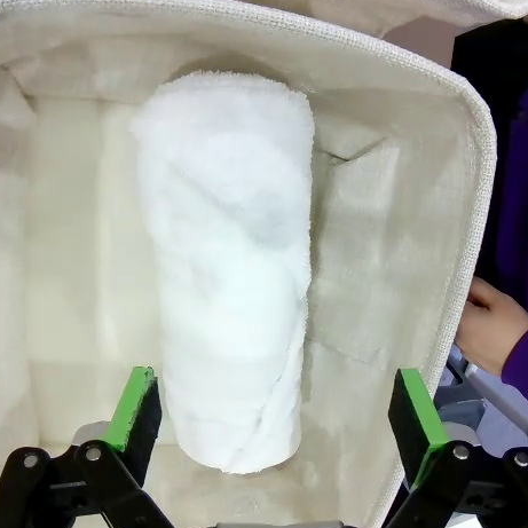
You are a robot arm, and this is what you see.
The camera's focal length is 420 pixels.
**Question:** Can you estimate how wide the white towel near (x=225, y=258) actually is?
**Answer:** The white towel near (x=225, y=258): about 7.4 centimeters.

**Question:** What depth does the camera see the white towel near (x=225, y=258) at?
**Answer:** It's about 18.2 centimeters away.

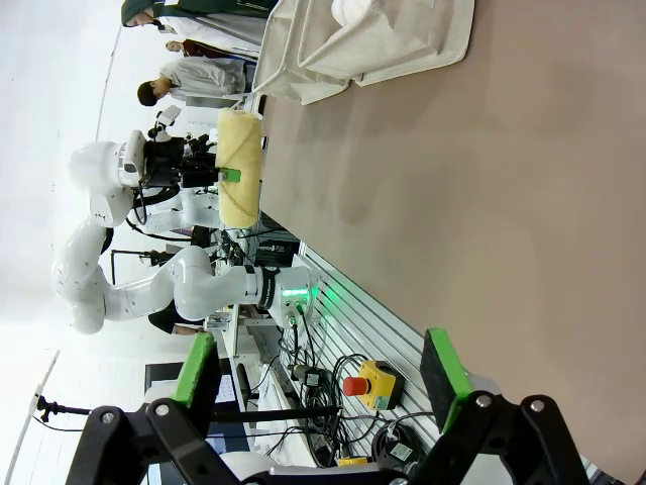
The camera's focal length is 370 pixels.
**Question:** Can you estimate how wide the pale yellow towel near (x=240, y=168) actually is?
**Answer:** The pale yellow towel near (x=240, y=168): about 8.0 centimeters.

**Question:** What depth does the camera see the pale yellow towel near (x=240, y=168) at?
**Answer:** It's about 62.4 centimeters away.

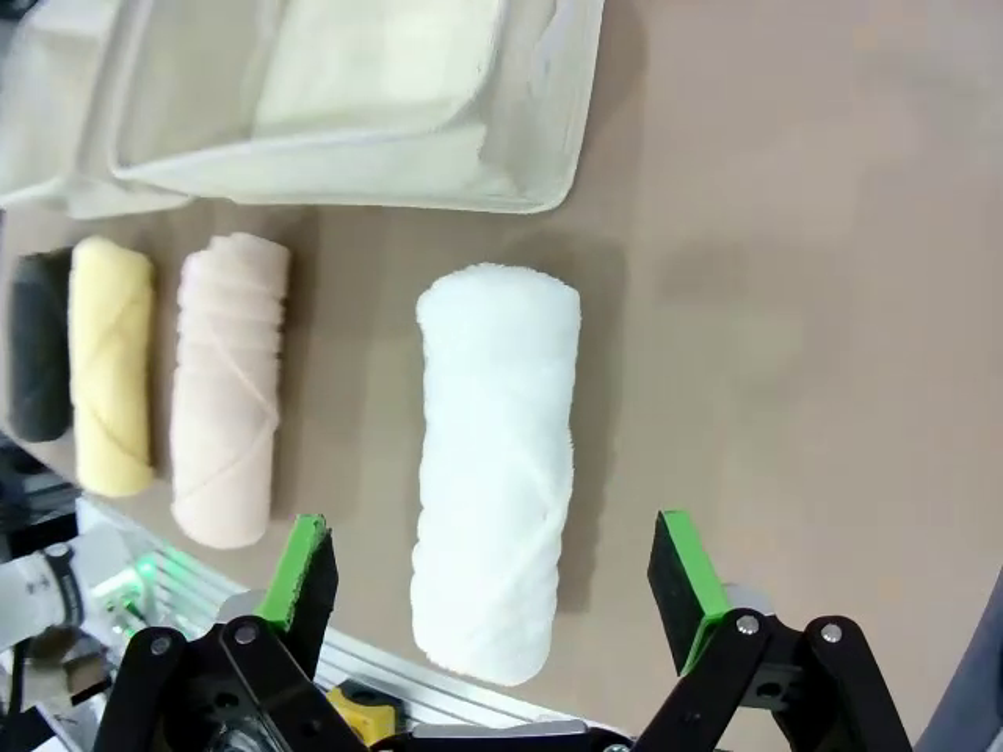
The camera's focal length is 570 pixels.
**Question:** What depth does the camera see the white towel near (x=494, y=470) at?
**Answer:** It's about 26.1 centimeters away.

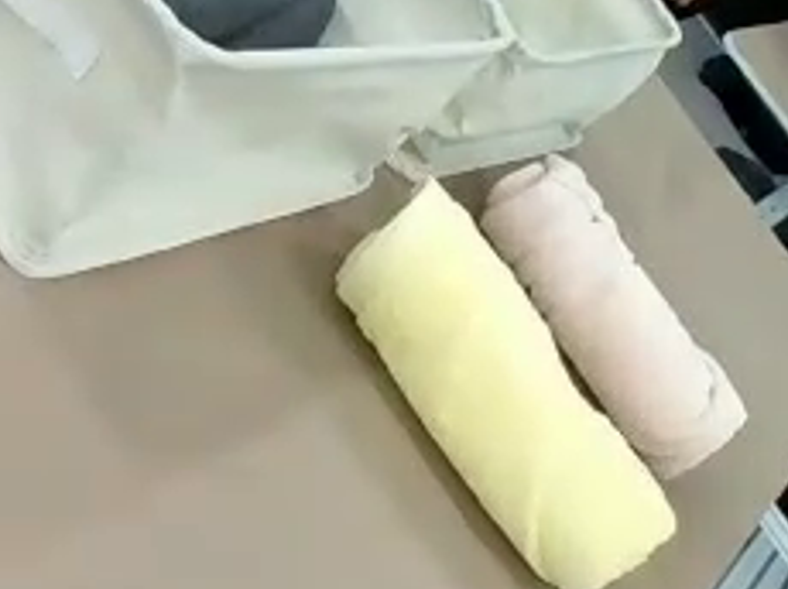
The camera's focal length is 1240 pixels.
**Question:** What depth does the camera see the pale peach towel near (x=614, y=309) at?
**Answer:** It's about 75.4 centimeters away.

